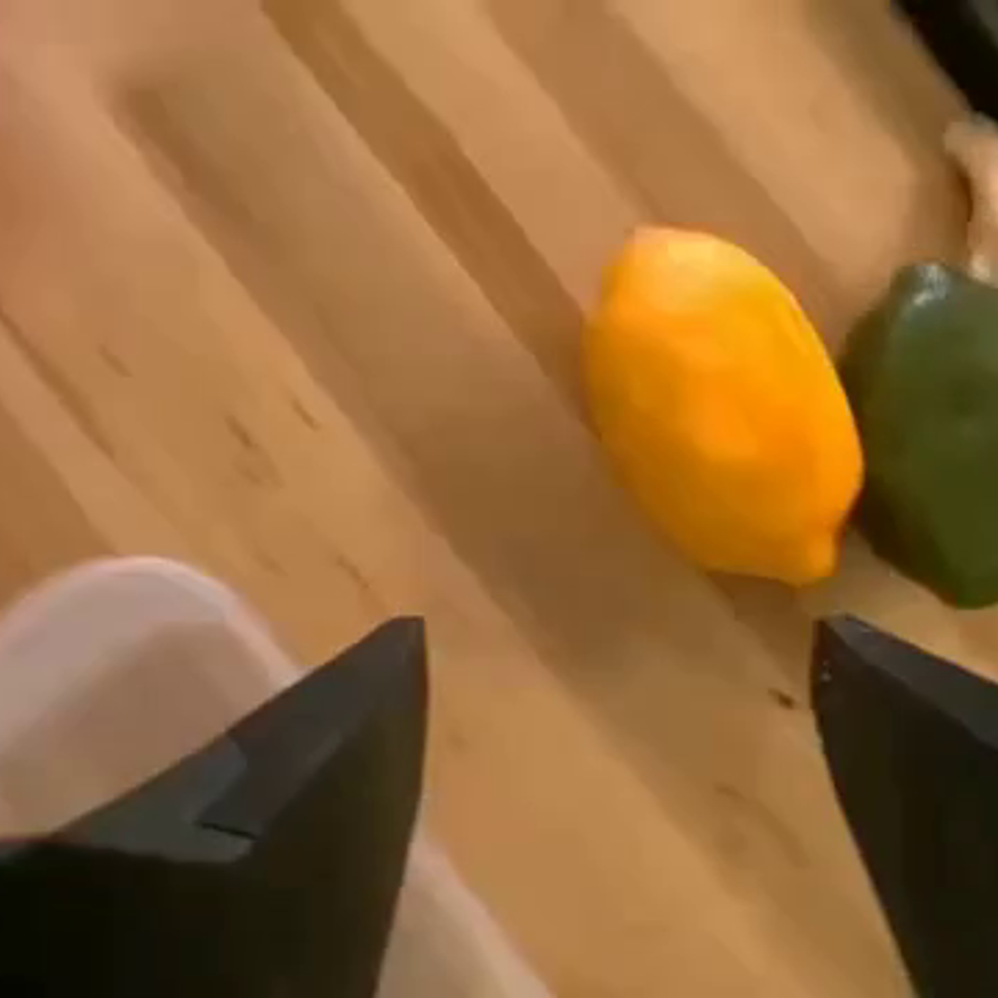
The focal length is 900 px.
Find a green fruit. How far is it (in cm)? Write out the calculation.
Position in the image: (957, 370)
Edges: (954, 273), (987, 604)
Apparent size = sqrt((987 - 954)^2 + (604 - 273)^2) = 333 px
Actual size ≈ 7.2 cm
Distance from the camera = focal length * actual size / apparent size = 900 * 7.2 / 333 = 19.5 cm
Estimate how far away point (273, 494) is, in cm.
19.7
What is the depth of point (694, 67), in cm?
22.4
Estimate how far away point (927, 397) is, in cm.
18.7
